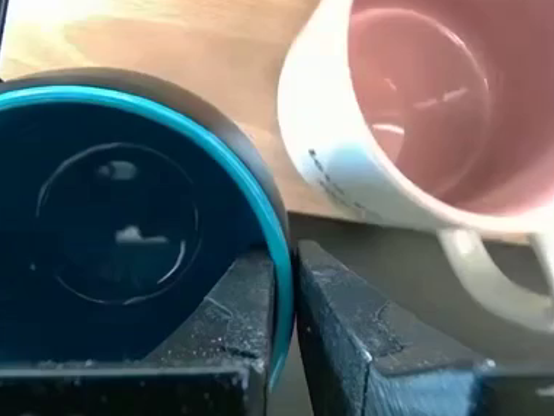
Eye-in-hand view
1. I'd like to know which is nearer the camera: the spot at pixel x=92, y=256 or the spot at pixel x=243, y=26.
spot at pixel x=92, y=256
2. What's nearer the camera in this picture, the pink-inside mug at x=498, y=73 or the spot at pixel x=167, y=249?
spot at pixel x=167, y=249
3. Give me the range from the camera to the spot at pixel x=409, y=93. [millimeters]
217
